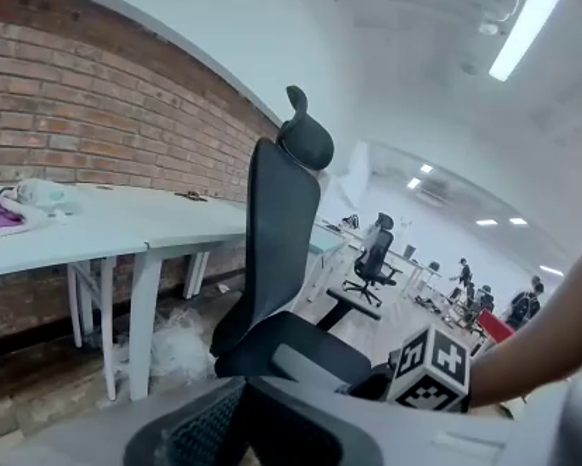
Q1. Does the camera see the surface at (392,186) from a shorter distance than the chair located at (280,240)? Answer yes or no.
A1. No

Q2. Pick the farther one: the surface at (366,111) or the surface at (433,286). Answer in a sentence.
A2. The surface at (433,286) sits farther back.

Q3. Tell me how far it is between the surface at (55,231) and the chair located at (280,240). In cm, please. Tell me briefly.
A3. Straight line: 51.8 centimeters.

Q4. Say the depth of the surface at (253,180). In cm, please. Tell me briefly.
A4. 42.2 centimeters.

